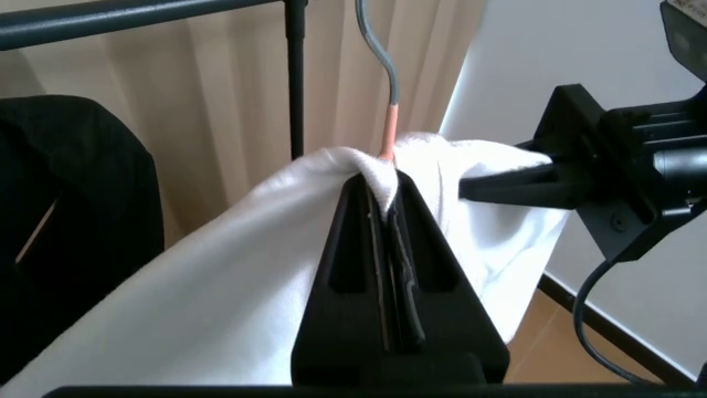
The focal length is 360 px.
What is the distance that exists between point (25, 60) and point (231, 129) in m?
0.353

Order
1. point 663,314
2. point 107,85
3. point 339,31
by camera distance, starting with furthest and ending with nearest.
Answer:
point 663,314 > point 339,31 > point 107,85

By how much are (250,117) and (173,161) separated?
0.189 metres

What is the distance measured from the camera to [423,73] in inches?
43.63

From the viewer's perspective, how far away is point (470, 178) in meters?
0.186

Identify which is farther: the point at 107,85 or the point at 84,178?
the point at 107,85

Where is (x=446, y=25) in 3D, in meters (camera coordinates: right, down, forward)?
(0.277, -0.512, 1.036)

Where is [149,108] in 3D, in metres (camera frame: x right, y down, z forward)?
(-0.378, -0.173, 0.661)

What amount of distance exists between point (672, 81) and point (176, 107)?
119.5 cm

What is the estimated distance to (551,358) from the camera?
1.290 meters

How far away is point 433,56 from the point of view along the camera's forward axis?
109.0 cm

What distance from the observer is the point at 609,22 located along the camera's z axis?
963 mm

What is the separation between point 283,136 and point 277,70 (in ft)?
0.585

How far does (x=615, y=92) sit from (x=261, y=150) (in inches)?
39.97

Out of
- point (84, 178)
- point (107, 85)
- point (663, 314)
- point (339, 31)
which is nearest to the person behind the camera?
point (84, 178)

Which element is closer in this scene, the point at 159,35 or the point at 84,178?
the point at 84,178

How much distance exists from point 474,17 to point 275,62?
2.281 ft

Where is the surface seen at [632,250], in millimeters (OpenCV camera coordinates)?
(147, 26, 186)

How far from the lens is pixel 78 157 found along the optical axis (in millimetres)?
376

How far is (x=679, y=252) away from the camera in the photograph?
100.6 centimetres

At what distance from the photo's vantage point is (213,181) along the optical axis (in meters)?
0.860

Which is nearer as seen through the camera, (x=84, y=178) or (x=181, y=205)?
(x=84, y=178)

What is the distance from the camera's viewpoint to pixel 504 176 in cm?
18.7
